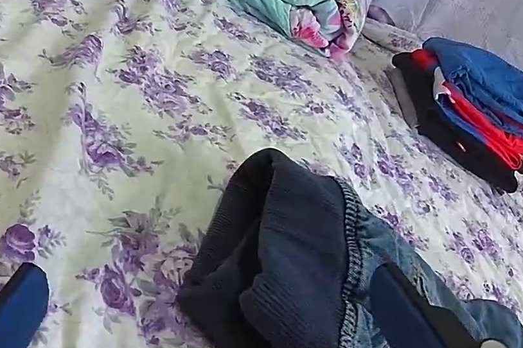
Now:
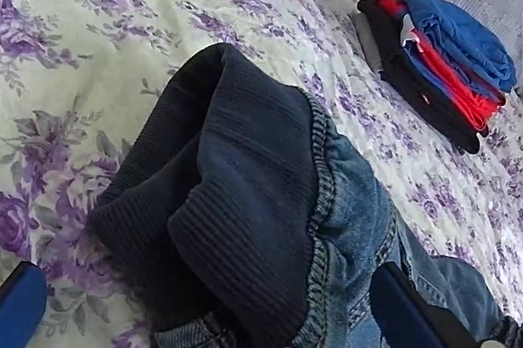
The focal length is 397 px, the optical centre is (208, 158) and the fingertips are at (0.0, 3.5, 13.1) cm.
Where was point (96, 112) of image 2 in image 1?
[174, 208]
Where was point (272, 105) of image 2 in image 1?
[312, 200]
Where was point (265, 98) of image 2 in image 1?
[306, 195]
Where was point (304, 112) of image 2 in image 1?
[338, 201]
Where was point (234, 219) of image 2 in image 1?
[285, 294]
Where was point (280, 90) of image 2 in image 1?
[319, 185]
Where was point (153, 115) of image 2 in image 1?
[219, 209]
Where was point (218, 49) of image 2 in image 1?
[269, 154]
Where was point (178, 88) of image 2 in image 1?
[237, 185]
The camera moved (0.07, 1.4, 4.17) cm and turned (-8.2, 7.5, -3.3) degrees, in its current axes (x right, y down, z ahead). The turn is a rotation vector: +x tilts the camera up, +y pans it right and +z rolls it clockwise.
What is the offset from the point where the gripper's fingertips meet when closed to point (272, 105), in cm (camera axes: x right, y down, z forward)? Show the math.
In image 1: (312, 200)
Lens distortion: small
Corrected for the turn = (312, 200) rotated by (8.2, -7.5, 3.3) degrees = (257, 147)
Disparity in y = 147 - 105 = 42 px
Pixels from centre = 147 - 158 = -11 px
Depth = (focal length · move down - pixels from centre · move ahead) / disparity = (397 · 1.4 - (-11) · 4.17) / 42 = (555.8 - (-45.87)) / 42 = 601.67 / 42 = 14.3 cm
Right of the camera = (x - centre x) · depth / focal length = (272 - 208) · 14.3 / 397 = 2.3 cm
Down from the camera = (y - centre y) · depth / focal length = (105 - 158) · 14.3 / 397 = -1.9 cm
From the fingertips = (right, down, depth) - fingertips = (2.3, -1.9, 14.3) - (0.0, 3.5, 13.1) = (2.3, -5.4, 1.2) cm
Between the fingers? no
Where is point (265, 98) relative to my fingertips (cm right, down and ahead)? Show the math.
In image 1: (306, 195)
Lens distortion: small
Corrected for the turn = (306, 195) rotated by (8.2, -7.5, 3.3) degrees = (251, 142)
Disparity in y = 142 - 98 = 44 px
Pixels from centre = 142 - 158 = -16 px
Depth = (focal length · move down - pixels from centre · move ahead) / disparity = (397 · 1.4 - (-16) · 4.17) / 44 = (555.8 - (-66.72)) / 44 = 622.52 / 44 = 14.1 cm
Right of the camera = (x - centre x) · depth / focal length = (265 - 208) · 14.1 / 397 = 2.0 cm
Down from the camera = (y - centre y) · depth / focal length = (98 - 158) · 14.1 / 397 = -2.1 cm
From the fingertips = (right, down, depth) - fingertips = (2.0, -2.1, 14.1) - (0.0, 3.5, 13.1) = (2.0, -5.6, 1.0) cm
Between the fingers? no
